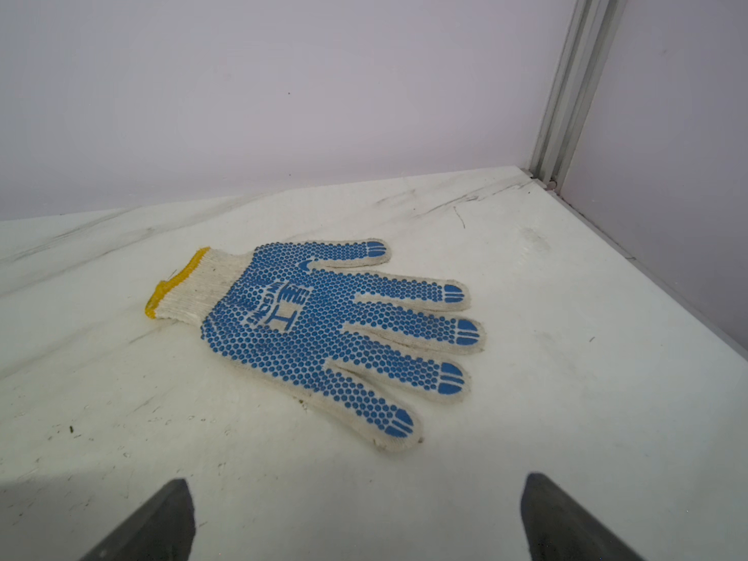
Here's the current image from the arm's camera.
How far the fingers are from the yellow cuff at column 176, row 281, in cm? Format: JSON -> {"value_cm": 21.3}
